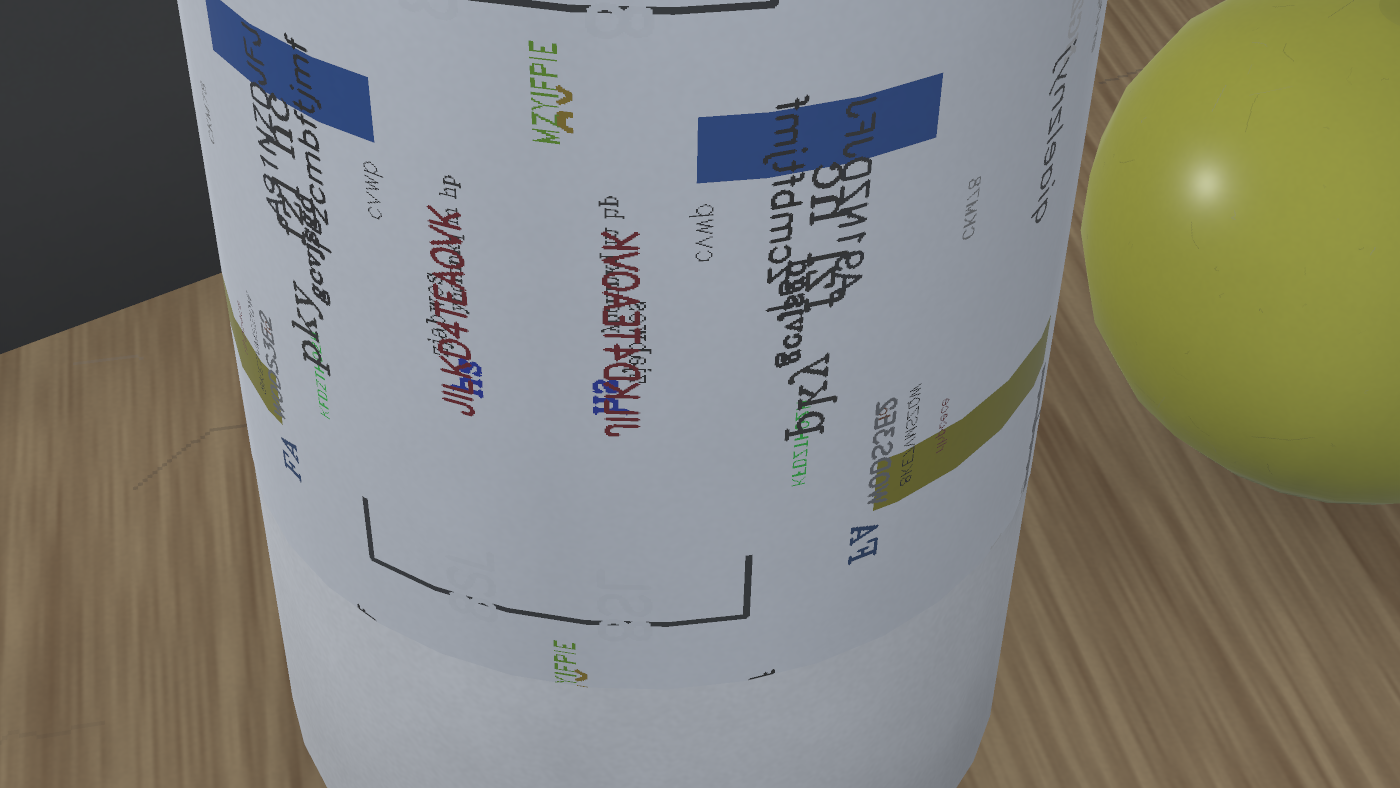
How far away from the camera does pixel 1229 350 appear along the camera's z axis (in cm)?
25.2

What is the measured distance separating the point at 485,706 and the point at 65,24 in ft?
0.411

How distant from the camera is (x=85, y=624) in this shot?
0.263m

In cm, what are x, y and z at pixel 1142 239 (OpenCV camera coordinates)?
(5.5, -1.9, 25.9)

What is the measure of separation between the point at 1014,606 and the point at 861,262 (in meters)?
0.104

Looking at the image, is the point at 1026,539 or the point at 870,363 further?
the point at 1026,539

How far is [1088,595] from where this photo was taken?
27.0 cm

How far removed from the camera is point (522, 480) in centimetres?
18.7

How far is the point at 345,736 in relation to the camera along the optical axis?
229mm

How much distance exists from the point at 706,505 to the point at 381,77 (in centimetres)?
5.0

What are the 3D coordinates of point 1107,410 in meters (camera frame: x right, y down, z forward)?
(0.058, 0.002, 0.298)

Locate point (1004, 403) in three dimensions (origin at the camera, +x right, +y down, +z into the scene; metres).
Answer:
(0.030, 0.001, 0.203)

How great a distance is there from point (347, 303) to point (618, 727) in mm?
53

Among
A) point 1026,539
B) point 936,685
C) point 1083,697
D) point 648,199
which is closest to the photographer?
point 648,199

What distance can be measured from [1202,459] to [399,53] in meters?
0.163

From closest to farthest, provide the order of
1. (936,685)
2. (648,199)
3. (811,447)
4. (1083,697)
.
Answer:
(648,199)
(811,447)
(936,685)
(1083,697)

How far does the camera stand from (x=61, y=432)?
290mm

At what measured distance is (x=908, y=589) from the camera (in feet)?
0.680

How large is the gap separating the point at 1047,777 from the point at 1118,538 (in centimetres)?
4.3

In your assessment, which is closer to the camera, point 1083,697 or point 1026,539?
point 1083,697

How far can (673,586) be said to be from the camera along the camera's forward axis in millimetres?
194

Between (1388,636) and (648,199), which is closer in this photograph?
(648,199)

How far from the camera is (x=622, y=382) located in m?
0.178
